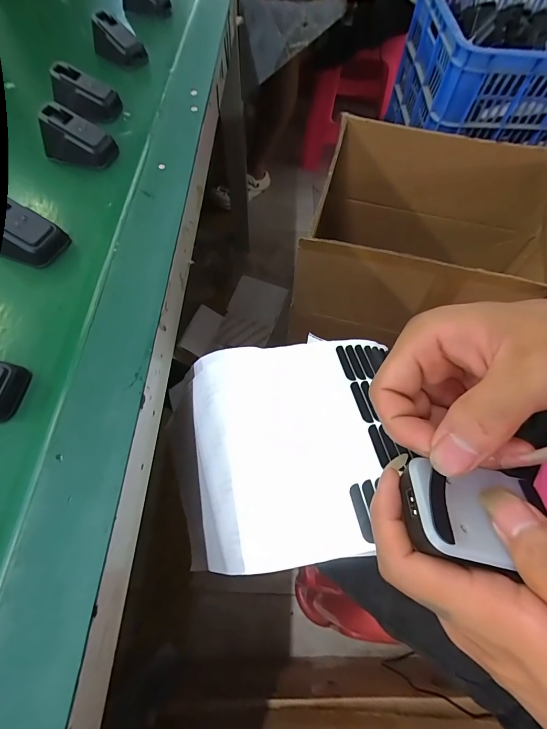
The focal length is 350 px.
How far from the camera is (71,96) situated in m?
0.393

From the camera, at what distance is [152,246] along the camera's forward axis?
1.023 ft

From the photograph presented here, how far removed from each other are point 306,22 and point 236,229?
0.550 m

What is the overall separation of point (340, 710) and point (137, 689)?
0.319 m

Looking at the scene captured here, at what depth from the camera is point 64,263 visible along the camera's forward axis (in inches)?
12.30

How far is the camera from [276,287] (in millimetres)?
1186

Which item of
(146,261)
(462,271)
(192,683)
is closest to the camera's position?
(146,261)

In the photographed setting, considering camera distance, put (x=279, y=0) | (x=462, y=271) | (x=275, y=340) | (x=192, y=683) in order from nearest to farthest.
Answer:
(x=462, y=271) → (x=192, y=683) → (x=279, y=0) → (x=275, y=340)

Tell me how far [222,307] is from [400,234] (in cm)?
57.5

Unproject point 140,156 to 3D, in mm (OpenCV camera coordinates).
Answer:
(-143, -225, 374)

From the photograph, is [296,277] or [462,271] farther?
[296,277]

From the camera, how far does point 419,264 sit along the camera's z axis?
528 mm

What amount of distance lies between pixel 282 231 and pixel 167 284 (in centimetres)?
108.9

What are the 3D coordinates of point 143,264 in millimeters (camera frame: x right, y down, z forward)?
(-113, -88, 302)

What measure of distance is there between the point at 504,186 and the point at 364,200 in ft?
0.931

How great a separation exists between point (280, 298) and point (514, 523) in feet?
3.640

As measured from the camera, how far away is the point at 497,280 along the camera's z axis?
20.16 inches

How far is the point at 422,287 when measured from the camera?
1.861 feet

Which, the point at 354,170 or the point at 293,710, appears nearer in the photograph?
the point at 293,710

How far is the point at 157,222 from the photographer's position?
32.8 cm

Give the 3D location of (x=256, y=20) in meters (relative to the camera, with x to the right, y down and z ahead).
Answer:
(-0.033, -0.664, 0.670)

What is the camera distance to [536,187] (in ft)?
2.321
